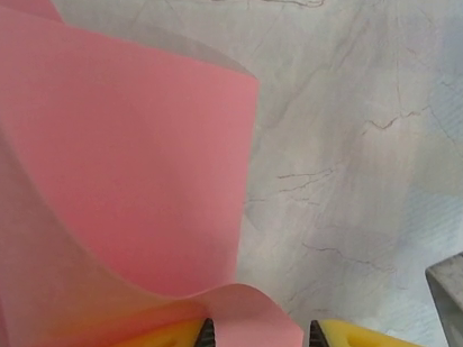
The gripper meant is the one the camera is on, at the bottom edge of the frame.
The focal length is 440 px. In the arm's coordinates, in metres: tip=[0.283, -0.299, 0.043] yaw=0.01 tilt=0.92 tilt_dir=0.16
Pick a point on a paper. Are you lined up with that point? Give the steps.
Paper: at (97, 186)
Where the gripper would land, going straight down: (216, 319)
Gap right in the image ≈ -0.021 m
Gap up in the image ≈ 0.037 m
Image right, in the arm's axes = (cos(yaw), sin(yaw)) = (cos(0.01), sin(0.01)) = (1.000, 0.010)
Image up, in the arm's axes = (-sin(yaw), cos(yaw)) = (-0.010, 1.000)
Move = gap right * image right + gap up * image up = -0.021 * (1.000, 0.010) + 0.037 * (-0.010, 1.000) = (-0.021, 0.037) m
New position = tip + move = (0.283, -0.299) + (-0.021, 0.037) = (0.262, -0.262) m
Length of the move = sqrt((-0.021)^2 + 0.037^2) = 0.043 m
Lined up (within 0.02 m)? 0.043 >= 0.02, so no
